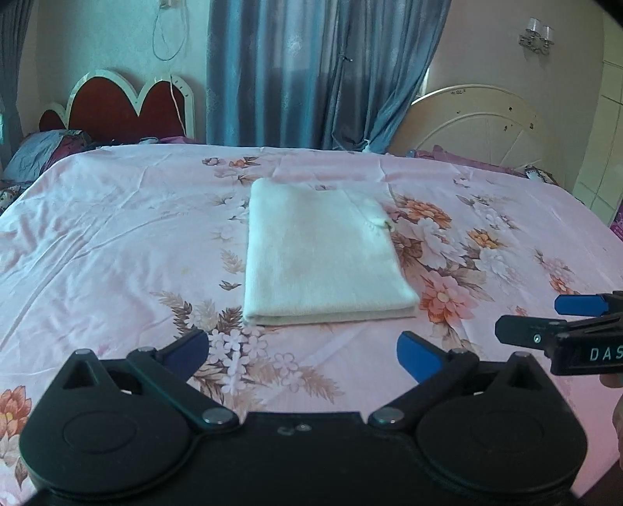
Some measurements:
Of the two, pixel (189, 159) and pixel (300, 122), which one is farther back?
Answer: Pixel (300, 122).
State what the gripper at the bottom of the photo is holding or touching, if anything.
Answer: The gripper's jaws are open and it isn't holding anything.
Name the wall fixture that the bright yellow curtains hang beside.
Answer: The curtains are blue, not yellow.
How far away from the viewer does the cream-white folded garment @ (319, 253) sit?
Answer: 33.4 cm.
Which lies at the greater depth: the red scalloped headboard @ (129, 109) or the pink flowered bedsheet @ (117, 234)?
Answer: The red scalloped headboard.
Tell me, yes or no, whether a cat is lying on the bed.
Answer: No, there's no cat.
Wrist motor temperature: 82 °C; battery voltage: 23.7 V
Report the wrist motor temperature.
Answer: The wrist motor temperature is 82 °C.
